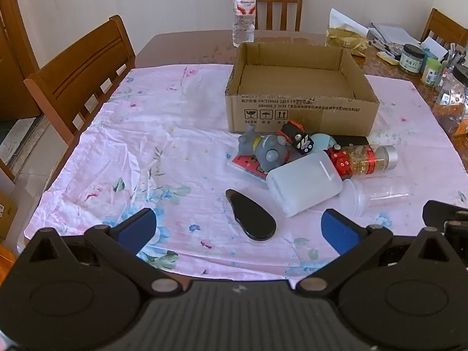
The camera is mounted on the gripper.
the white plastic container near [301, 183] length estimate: 3 inches
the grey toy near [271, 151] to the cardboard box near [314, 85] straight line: 10 inches
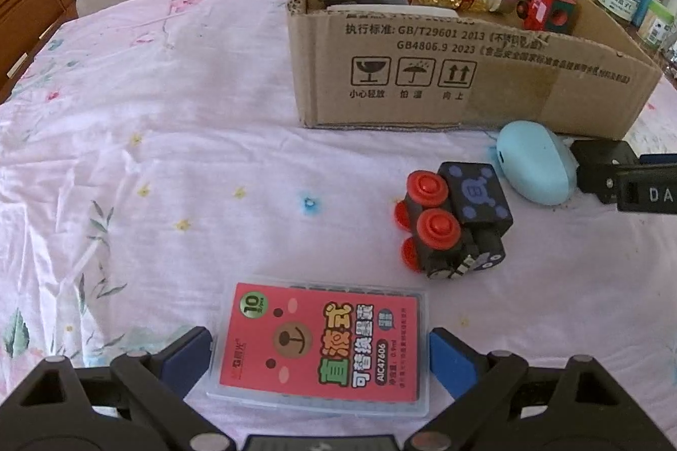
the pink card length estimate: 3 inches
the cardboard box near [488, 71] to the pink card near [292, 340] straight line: 7 inches
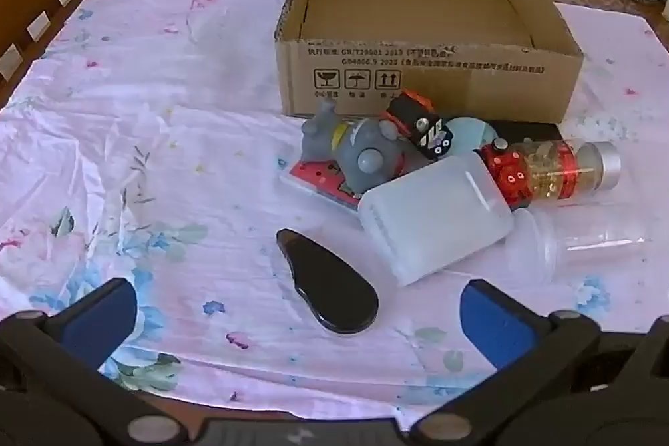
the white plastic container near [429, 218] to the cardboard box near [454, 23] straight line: 11 inches
